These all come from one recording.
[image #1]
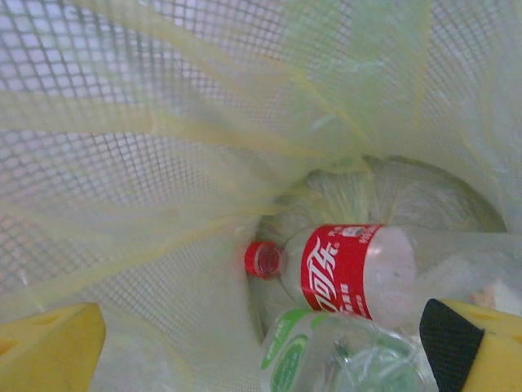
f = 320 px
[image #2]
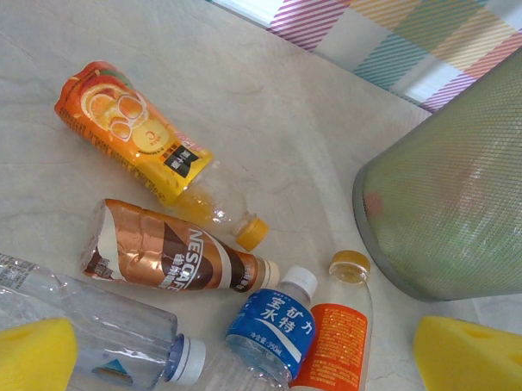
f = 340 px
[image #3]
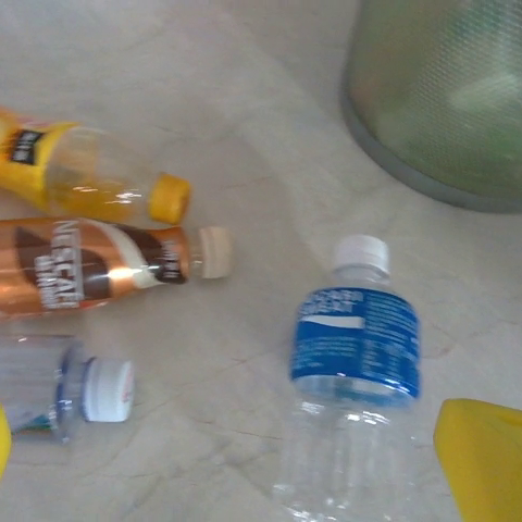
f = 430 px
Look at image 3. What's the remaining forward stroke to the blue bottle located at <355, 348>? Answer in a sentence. That'd be 92 millimeters.
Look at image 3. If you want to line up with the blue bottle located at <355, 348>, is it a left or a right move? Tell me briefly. Easy: right.
